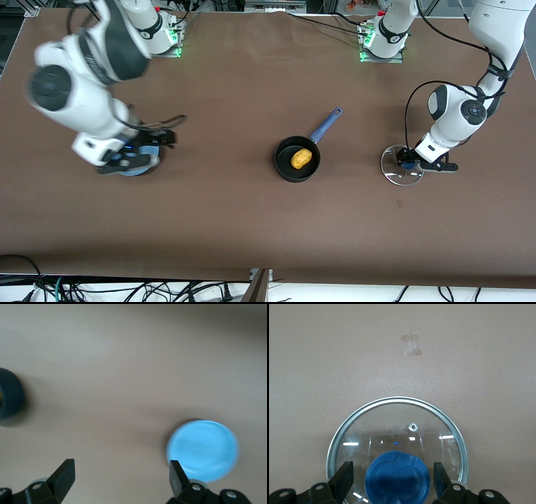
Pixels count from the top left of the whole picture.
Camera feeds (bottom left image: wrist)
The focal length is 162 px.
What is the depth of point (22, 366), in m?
0.479
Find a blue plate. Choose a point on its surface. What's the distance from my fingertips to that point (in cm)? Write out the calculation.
Where the fingertips would meet: pixel (123, 463), depth ~ 16.4 cm
Blue plate: pixel (203, 449), depth ~ 49.2 cm
Ahead = object depth - fingertip depth = 49.2 - 16.4 = 32.8 cm
Right of the fingertips ~ 22.1 cm
Down from the fingertips ~ 7.8 cm
Distance = sqrt(ahead**2 + right**2 + down**2) = sqrt(32.8**2 + 22.1**2 + 7.8**2) = 40.3 cm
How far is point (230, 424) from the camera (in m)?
0.482
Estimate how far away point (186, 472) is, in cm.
50.3
